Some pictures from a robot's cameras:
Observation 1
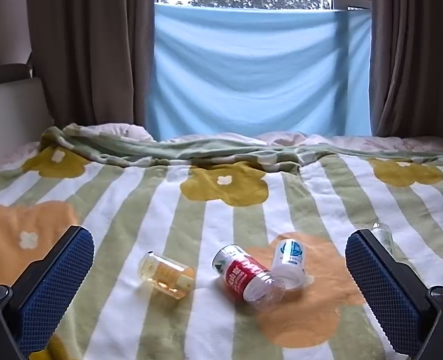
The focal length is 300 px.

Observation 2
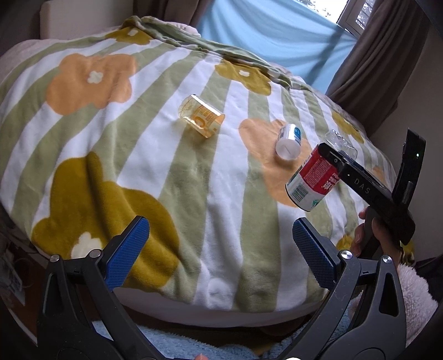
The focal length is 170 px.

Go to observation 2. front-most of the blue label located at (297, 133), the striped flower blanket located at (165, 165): The striped flower blanket
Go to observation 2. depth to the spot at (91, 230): 15 cm
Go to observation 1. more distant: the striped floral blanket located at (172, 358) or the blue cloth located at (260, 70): The blue cloth
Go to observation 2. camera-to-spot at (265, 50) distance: 97 cm
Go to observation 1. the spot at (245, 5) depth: 123 cm
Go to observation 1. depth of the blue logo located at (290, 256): 49 cm
